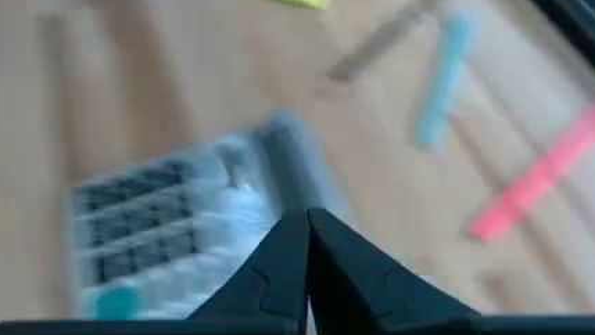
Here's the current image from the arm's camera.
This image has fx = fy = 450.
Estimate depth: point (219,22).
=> 35 cm
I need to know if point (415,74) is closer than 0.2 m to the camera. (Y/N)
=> N
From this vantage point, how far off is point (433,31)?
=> 37 cm
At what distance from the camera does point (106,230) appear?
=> 25 cm
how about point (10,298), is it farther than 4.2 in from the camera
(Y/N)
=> Y
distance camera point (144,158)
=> 29 cm
